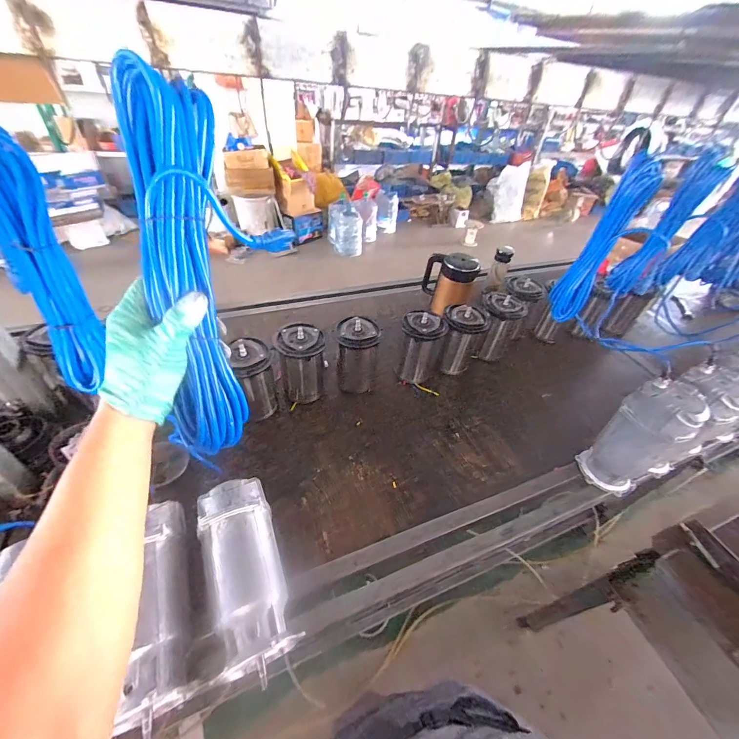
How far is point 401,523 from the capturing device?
0.81 m

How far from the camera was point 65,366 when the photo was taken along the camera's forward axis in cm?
49.1

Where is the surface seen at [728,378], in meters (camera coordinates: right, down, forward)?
(0.834, 0.021, 0.777)

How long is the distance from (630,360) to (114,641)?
1.53 metres

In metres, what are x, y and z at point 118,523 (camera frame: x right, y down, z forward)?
(-0.217, 0.134, 0.290)

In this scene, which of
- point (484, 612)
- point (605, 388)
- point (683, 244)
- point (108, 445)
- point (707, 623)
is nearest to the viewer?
point (108, 445)

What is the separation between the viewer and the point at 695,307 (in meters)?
1.58

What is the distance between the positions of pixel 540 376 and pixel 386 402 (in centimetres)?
71.3

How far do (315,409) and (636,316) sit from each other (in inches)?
55.99

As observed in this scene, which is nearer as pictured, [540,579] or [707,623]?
[707,623]

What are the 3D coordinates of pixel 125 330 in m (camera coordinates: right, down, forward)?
(-0.225, -0.036, 0.309)

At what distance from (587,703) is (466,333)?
5.017 ft

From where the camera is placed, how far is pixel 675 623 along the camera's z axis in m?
0.77

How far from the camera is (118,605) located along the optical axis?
272 millimetres

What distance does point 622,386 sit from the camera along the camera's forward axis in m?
1.25

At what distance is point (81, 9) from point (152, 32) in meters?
0.06

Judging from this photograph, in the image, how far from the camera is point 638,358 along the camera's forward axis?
1.21 metres

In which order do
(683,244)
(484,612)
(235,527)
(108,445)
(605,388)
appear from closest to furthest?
(108,445), (235,527), (683,244), (605,388), (484,612)

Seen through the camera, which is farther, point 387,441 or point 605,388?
point 605,388

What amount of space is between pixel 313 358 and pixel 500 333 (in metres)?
0.67

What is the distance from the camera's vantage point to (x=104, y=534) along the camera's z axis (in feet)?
0.91

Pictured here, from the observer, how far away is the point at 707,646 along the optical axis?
0.68 m

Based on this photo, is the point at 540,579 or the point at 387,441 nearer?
the point at 387,441
